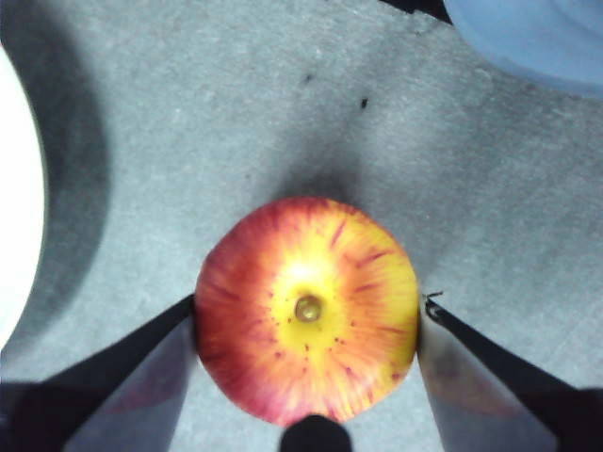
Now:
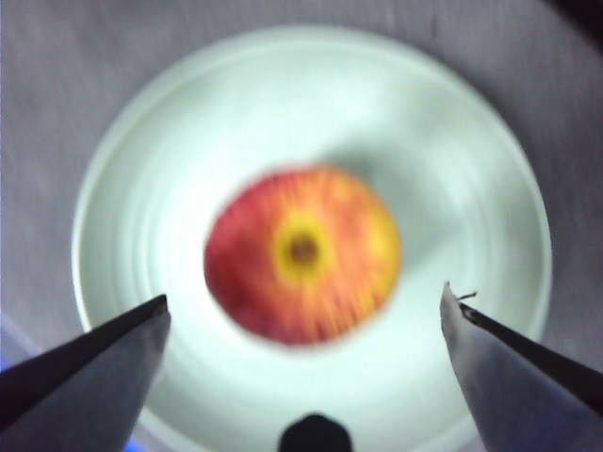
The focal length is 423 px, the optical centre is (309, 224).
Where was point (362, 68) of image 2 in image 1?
out of view
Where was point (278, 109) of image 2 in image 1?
out of view
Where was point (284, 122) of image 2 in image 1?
out of view
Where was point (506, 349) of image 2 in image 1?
on the gripper
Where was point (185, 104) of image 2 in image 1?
out of view
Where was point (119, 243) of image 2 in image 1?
out of view
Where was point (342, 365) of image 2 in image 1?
out of view
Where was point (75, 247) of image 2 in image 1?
out of view
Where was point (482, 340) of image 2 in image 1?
on the gripper
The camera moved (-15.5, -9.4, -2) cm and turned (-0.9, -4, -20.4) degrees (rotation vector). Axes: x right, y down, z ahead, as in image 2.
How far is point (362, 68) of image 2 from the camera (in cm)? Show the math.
Same point in image 1: out of view, so can't triangulate
Estimated depth: about 17.9 cm
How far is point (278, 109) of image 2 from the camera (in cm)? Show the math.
Same point in image 1: out of view, so can't triangulate
Estimated depth: about 20.0 cm
